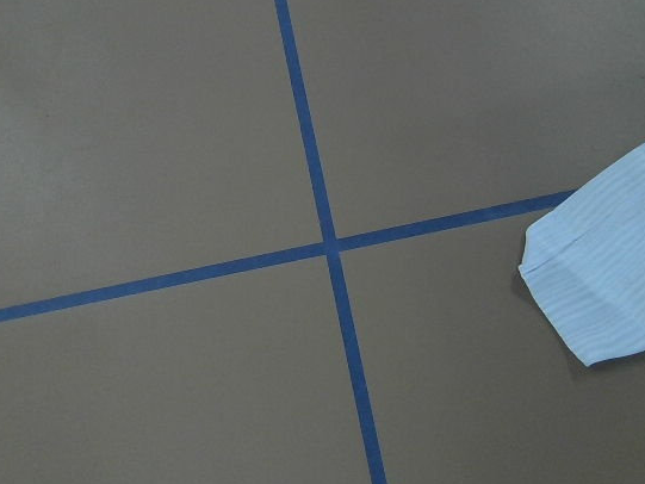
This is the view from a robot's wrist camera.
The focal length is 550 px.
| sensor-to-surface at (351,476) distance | 14.9 inches. |
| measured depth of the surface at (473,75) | 17.0 inches. |
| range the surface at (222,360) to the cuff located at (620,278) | 11.3 inches. |
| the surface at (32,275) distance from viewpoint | 16.5 inches. |
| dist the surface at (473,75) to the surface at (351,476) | 12.2 inches. |
